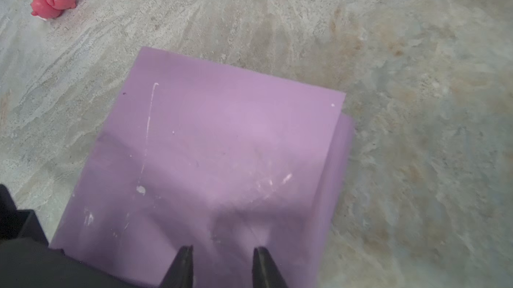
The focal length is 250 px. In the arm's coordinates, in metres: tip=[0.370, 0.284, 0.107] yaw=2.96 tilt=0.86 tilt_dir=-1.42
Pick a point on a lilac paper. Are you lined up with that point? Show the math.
Lilac paper: pixel (205, 164)
Where the gripper would land if it went straight down: (231, 255)
Offset right in the picture ≈ -0.011 m
Offset up in the picture ≈ 0.037 m
Picture right, in the arm's axes = (cos(yaw), sin(yaw)) = (cos(2.96), sin(2.96)) = (-0.984, 0.181)
Picture up, in the arm's axes = (-sin(yaw), cos(yaw)) = (-0.181, -0.984)
Move = offset right × picture right + offset up × picture up = -0.011 × (-0.984, 0.181) + 0.037 × (-0.181, -0.984) = (0.004, -0.038) m
Goal = tip + move = (0.370, 0.284) + (0.004, -0.038) = (0.374, 0.246) m
Length of the move = √(0.004² + (-0.038)²) = 0.038 m
Lined up (within 0.02 m)? 0.038 ≥ 0.02, so no
